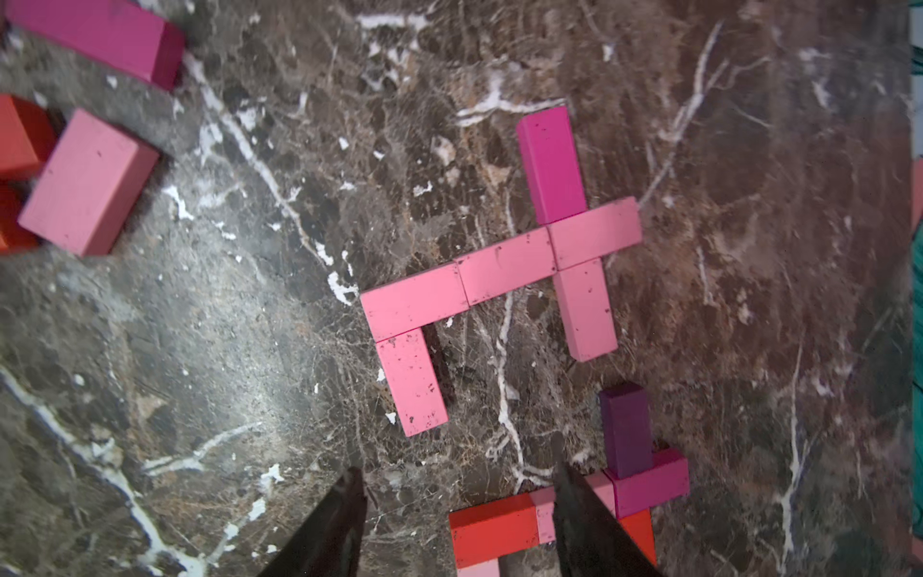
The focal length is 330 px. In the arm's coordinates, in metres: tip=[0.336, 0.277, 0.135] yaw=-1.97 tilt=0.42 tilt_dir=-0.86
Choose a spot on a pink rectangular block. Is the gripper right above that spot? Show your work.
Pink rectangular block: at (514, 263)
Spot straight below the gripper: (425, 367)
Gap right in the image ≈ 0.054 m
Gap up in the image ≈ 0.060 m
Image right, in the arm's axes = (cos(yaw), sin(yaw)) = (cos(-1.97), sin(-1.97)) = (-0.389, -0.921)
Image up, in the arm's axes = (-sin(yaw), cos(yaw)) = (0.921, -0.389)
Move = gap right * image right + gap up * image up = 0.054 * (-0.389, -0.921) + 0.060 * (0.921, -0.389) = (0.034, -0.073) m
New position = tip + move = (0.336, 0.277) + (0.034, -0.073) = (0.370, 0.204) m
Distance to move = sqrt(0.034^2 + (-0.073)^2) = 0.081 m
Lined up (within 0.02 m)? 0.081 >= 0.02, so no
